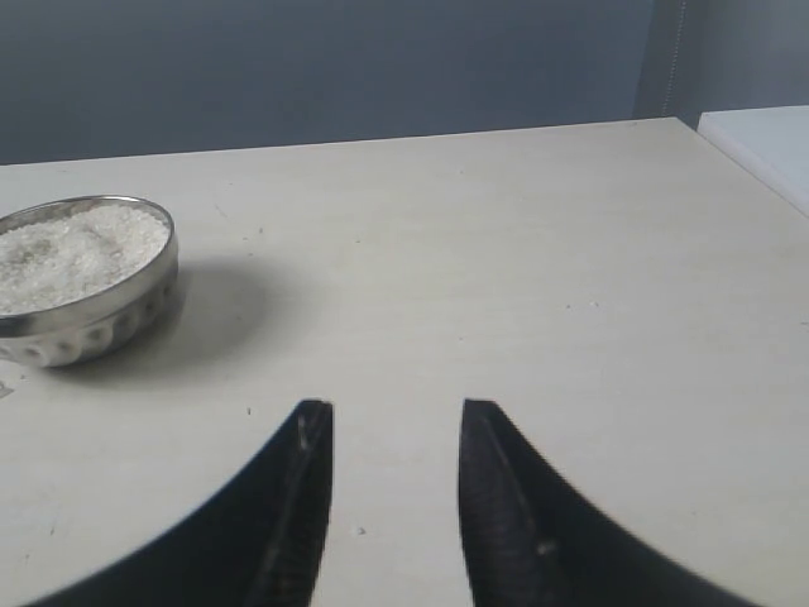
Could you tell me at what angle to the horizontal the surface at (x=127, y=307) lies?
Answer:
78 degrees
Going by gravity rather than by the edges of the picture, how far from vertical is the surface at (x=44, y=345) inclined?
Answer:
16 degrees
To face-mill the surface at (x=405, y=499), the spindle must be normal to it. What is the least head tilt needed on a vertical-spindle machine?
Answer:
0 degrees
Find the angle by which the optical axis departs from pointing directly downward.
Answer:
53 degrees
